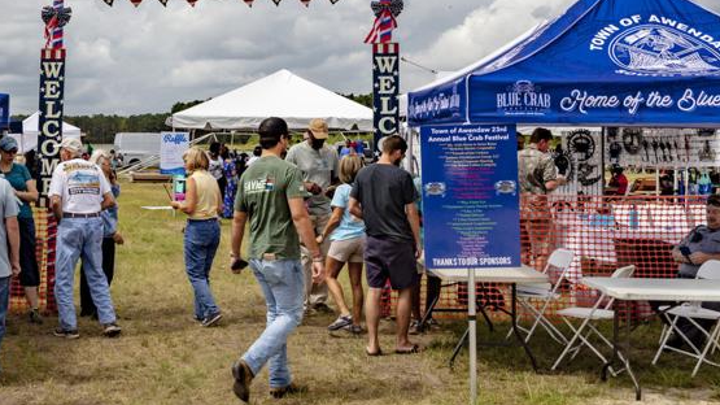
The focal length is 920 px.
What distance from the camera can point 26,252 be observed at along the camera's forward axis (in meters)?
8.00

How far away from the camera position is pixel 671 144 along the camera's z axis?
1249cm

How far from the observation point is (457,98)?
21.5 feet

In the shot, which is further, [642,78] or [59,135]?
[59,135]

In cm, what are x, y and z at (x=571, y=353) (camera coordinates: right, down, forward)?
(148, 107, 716)

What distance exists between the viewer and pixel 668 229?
831 cm

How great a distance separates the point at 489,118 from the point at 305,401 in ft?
7.17

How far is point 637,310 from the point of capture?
8.10 meters

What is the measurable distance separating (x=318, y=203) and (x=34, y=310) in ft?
9.00

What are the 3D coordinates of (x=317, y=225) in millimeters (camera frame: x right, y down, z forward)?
(-404, 206, 8603)

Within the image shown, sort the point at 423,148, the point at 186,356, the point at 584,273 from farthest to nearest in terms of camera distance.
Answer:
the point at 584,273 → the point at 186,356 → the point at 423,148

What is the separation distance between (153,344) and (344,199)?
1975 millimetres

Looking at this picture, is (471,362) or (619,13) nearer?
(471,362)

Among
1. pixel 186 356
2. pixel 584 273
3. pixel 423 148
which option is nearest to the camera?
pixel 423 148

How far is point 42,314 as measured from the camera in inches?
322

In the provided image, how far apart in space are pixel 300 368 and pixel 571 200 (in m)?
3.00

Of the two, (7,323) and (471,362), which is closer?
(471,362)

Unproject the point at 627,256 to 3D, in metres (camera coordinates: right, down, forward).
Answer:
(2.12, 0.41, 8.09)

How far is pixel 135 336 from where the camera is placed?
24.6 ft

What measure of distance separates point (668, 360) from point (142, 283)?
540cm

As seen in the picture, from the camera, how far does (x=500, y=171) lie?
19.5 ft

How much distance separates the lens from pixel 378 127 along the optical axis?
8.58 m

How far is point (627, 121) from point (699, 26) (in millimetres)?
1342
